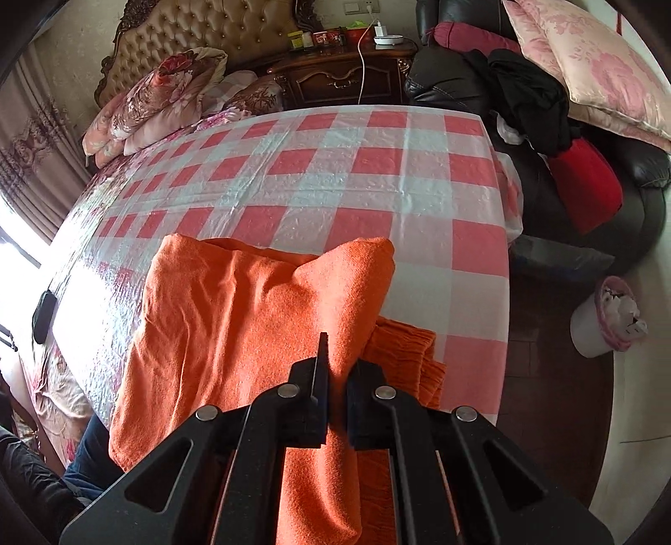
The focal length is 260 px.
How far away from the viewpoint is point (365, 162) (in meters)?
0.283

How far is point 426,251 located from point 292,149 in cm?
24.4

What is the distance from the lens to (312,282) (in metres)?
0.159

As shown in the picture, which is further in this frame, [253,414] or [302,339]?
[302,339]

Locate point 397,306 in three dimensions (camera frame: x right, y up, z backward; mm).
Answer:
(46, -21, -195)

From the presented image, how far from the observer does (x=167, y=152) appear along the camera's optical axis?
0.483m

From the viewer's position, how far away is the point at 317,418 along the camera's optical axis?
2.76 inches

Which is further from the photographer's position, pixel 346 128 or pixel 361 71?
pixel 361 71

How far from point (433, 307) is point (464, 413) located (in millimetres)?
130

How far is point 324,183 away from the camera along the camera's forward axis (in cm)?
27.7

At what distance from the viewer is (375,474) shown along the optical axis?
116 mm

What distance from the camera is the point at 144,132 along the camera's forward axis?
2.865ft

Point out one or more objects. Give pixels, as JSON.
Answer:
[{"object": "plastic cover", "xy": [84, 293]}, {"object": "window", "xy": [8, 251]}]

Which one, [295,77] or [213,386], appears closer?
[213,386]

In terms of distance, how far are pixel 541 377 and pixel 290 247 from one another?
33.80 inches

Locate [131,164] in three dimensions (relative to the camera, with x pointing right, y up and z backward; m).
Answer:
(-1.101, 0.613, -0.942)

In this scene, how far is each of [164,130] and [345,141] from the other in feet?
3.818

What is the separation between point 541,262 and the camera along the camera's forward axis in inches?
23.72
